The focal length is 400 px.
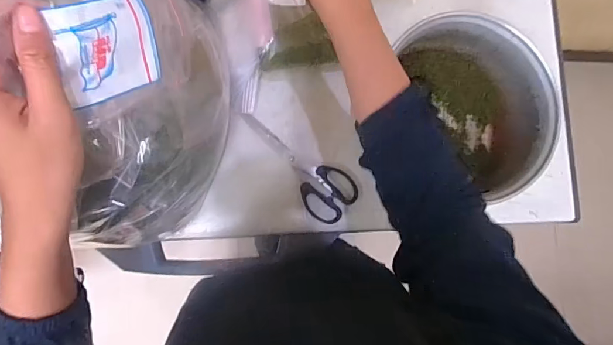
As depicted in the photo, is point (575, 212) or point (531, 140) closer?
point (531, 140)

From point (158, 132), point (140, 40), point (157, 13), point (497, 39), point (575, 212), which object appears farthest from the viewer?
point (575, 212)

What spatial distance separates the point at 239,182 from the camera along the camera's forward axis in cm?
55.4

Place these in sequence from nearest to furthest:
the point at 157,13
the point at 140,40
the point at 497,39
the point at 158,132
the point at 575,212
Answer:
the point at 140,40, the point at 157,13, the point at 158,132, the point at 497,39, the point at 575,212

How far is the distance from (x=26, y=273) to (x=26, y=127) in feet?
0.316

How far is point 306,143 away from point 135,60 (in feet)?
1.072

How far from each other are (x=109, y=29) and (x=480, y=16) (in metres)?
0.427

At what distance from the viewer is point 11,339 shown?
0.842 ft

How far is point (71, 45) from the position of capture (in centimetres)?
23.7

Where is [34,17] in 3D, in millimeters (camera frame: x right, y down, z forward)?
(-150, -85, 218)

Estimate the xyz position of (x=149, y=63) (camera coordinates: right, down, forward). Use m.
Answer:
(-0.112, -0.078, 0.283)

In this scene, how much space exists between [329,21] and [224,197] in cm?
30.0

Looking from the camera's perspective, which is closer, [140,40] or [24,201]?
[24,201]

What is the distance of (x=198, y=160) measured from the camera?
16.67 inches

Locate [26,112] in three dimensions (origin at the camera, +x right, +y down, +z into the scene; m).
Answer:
(-0.155, -0.033, 0.220)

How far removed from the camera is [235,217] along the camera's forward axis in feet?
1.819

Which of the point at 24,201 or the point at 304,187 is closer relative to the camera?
the point at 24,201

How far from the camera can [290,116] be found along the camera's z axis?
574mm

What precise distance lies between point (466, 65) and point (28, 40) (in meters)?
0.541

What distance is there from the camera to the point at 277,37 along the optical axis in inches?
20.60

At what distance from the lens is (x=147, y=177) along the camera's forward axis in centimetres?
36.5

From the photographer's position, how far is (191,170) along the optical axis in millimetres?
421

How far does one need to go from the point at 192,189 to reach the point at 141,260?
155mm
